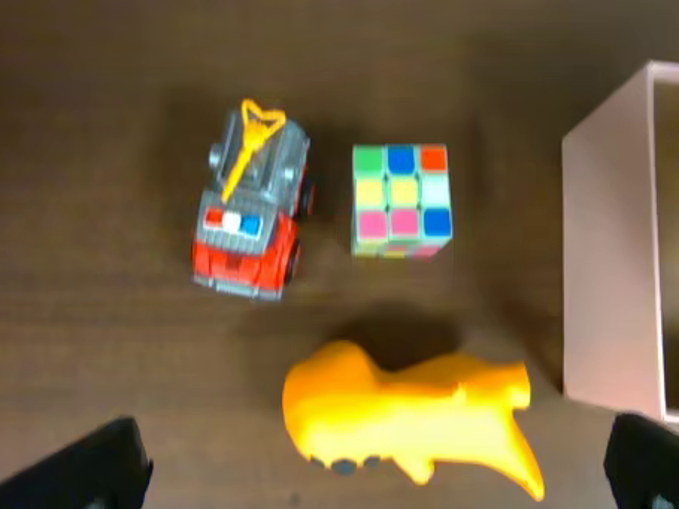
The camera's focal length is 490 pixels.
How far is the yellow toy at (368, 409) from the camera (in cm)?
27.2
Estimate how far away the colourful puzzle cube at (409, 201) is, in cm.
28.9
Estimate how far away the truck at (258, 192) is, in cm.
28.6
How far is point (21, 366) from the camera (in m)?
0.302
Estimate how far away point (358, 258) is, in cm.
33.3
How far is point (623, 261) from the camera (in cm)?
26.1
